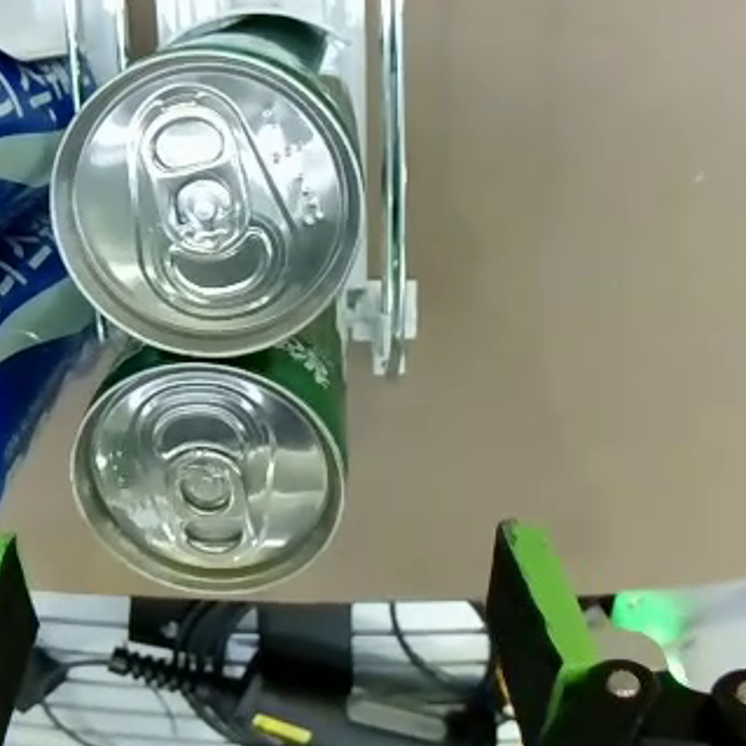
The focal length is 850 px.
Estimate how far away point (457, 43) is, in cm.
25.7
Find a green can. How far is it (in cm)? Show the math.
Position in the image: (209, 466)
Opposite edges: (76, 489), (345, 442)
Size in pixels = √((345 - 76)² + (489 - 442)²) = 273 px
Physical size ≈ 5.1 cm
Depth = focal length · physical size / size in pixels = 850 · 5.1 / 273 = 15.9 cm
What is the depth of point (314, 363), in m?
0.161
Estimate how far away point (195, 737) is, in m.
0.570
